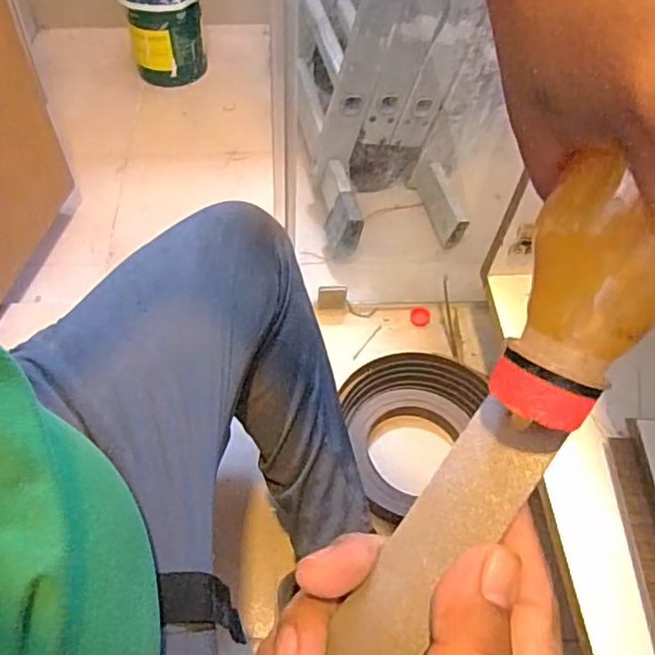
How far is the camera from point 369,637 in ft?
0.632

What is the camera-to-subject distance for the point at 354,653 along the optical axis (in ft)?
0.629

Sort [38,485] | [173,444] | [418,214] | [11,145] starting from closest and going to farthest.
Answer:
1. [38,485]
2. [173,444]
3. [11,145]
4. [418,214]

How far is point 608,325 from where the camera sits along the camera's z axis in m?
0.177

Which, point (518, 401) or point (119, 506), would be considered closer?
point (518, 401)

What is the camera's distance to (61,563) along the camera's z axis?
0.263m

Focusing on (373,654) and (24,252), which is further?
(24,252)

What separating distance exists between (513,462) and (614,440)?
54.3 cm

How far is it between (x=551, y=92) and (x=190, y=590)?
1.198 ft

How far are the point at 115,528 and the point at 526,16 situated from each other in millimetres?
321

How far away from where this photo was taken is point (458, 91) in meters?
1.023

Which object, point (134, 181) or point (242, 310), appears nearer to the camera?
point (242, 310)

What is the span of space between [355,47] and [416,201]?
32.8cm

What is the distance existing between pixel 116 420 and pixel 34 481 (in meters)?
0.189

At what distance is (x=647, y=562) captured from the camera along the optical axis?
61.3cm

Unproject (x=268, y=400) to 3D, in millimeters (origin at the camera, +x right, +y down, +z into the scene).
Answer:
(-63, 75, 604)

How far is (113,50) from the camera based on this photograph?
1.446m

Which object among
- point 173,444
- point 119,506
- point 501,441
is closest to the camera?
point 501,441

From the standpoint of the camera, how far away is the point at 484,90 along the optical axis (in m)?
1.010

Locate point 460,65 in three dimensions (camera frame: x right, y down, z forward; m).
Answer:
(0.204, -0.418, 0.983)

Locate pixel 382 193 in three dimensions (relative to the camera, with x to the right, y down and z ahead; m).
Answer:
(0.099, -0.261, 1.179)

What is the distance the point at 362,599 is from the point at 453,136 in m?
1.014

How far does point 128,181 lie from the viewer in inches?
47.63
